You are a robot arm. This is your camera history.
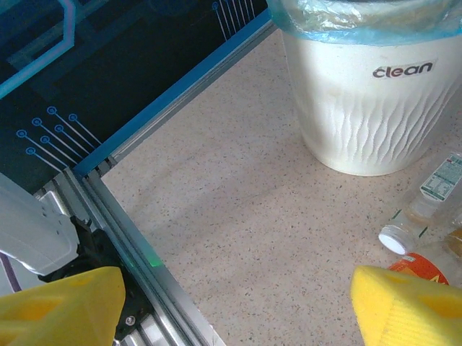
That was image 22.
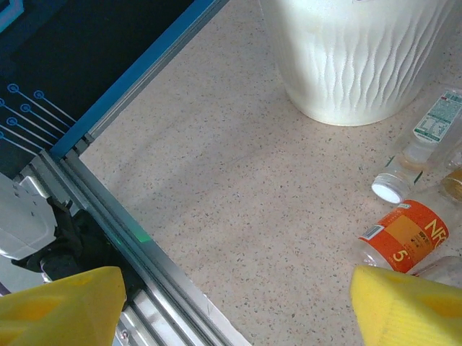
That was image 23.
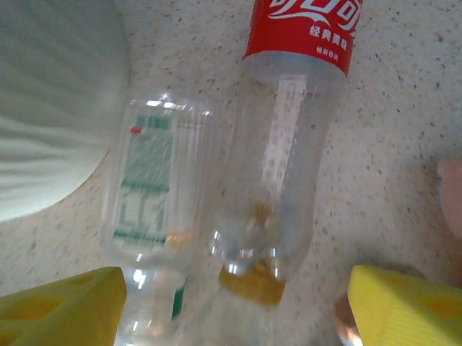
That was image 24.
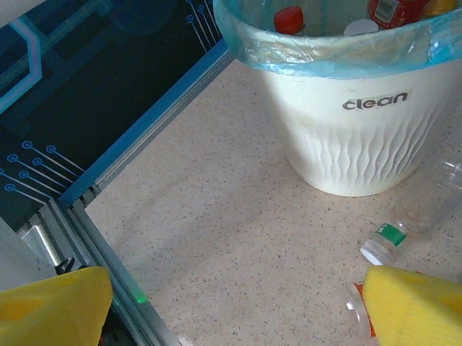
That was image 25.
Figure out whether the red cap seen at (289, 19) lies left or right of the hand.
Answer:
right
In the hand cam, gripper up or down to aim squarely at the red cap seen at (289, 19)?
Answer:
up
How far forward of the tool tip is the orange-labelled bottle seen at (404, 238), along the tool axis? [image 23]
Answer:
0.169 meters
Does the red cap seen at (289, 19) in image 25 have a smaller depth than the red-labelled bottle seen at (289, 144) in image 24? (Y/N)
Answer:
N
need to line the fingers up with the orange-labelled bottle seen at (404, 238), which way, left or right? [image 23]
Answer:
right
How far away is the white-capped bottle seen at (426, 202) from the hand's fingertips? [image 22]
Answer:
0.371 meters
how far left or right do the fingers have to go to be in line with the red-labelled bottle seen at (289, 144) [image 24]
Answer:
right by 0.029 meters
